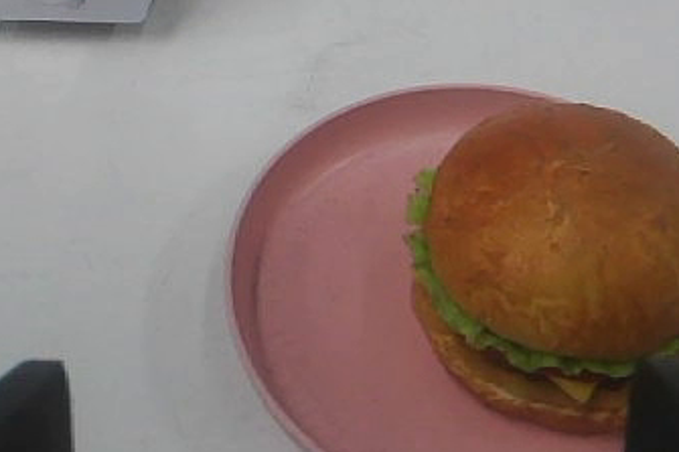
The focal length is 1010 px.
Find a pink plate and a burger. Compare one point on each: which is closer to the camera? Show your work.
Pink plate: pixel (347, 375), depth ≈ 39.9 cm
Burger: pixel (568, 236), depth ≈ 32.8 cm
Compare the depths: 32.8 < 39.9
Answer: burger
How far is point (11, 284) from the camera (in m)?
0.44
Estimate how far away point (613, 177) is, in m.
0.34
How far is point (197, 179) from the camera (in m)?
0.48
